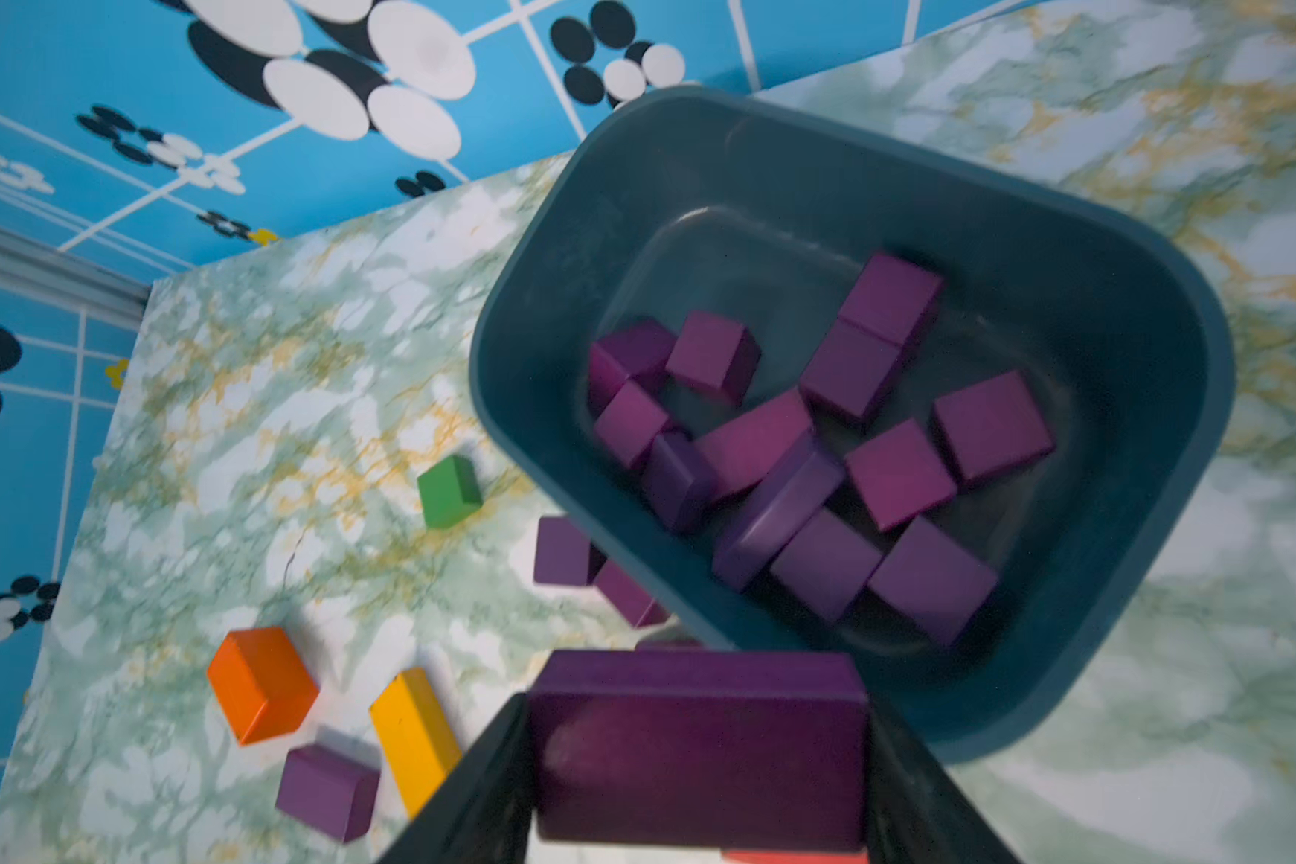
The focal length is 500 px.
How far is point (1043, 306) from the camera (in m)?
0.181
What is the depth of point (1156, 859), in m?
0.158
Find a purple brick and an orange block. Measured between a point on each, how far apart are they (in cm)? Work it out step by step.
Purple brick: at (689, 749), depth ≈ 8.3 cm
Orange block: at (262, 686), depth ≈ 27.8 cm
Offset across the image ≈ 24.9 cm
Depth offset = 27.8 − 8.3 = 19.5 cm
Distance = √(offset across the image² + depth offset²) = √(24.9² + 19.5²) = 31.6 cm
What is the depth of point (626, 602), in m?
0.210
